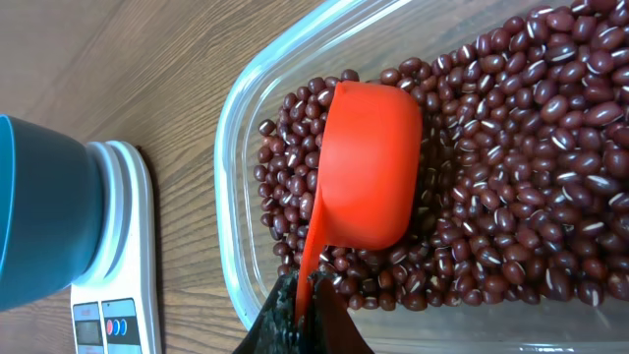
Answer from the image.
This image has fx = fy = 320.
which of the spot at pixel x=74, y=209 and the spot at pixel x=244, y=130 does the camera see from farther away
The spot at pixel x=74, y=209.
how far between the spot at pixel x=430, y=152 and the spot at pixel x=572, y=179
1.7 inches.
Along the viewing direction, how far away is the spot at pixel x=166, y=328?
10.7 inches.
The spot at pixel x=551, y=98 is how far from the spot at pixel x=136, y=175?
12.1 inches.
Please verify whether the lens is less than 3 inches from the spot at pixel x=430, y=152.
Nope.
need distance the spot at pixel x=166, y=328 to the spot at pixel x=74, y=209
4.9 inches.
